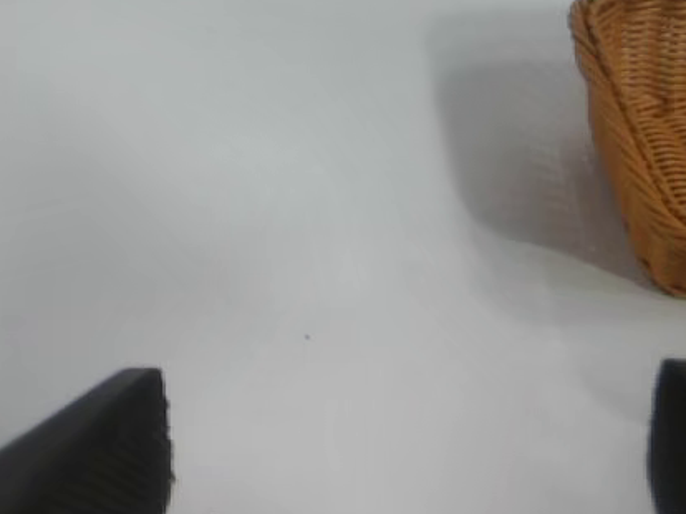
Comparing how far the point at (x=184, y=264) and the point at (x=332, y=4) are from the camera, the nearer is the point at (x=184, y=264).
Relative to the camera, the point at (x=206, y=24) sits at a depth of 23 in.
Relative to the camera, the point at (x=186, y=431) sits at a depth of 16 in.
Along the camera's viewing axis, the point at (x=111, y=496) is 4 in out.
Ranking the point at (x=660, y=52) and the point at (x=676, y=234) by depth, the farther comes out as the point at (x=660, y=52).
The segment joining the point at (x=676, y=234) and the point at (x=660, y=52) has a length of 7 in.
